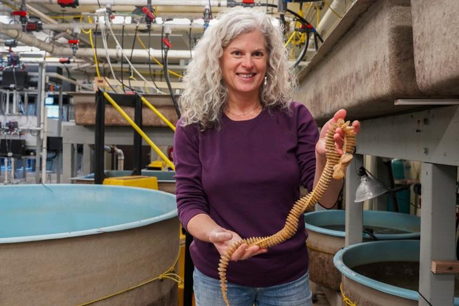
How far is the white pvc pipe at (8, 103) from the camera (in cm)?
578.9
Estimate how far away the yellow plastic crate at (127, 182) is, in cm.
270.3
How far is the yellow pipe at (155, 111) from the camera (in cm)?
277.3
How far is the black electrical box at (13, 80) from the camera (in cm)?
546.5
